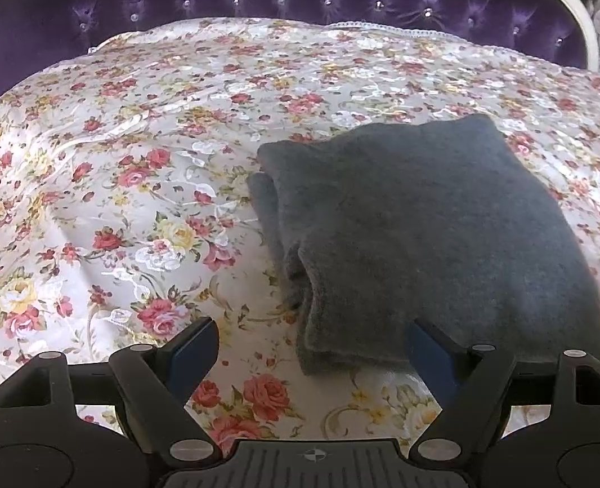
Given the point at (474, 195) and the point at (474, 355), the farther one from the lens is the point at (474, 195).
The camera is separated from the point at (415, 230) by twenty-three centimetres.
From the lens, the point at (227, 325) is about twenty-three centimetres away.
The point at (449, 313) has a depth from the camera of nineteen centimetres.
The distance from the camera to the point at (171, 160) is thirty-three centimetres.
